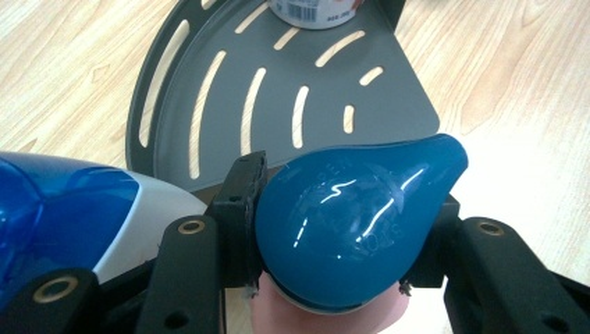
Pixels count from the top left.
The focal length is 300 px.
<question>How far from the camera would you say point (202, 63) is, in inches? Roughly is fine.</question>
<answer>10 in</answer>
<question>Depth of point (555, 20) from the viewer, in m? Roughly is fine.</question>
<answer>0.27 m</answer>
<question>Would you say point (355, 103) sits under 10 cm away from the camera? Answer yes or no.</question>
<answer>no</answer>
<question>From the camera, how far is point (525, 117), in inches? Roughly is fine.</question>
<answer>9 in</answer>
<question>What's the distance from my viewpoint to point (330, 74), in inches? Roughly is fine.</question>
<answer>10 in</answer>
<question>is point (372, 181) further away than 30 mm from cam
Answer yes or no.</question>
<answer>yes</answer>
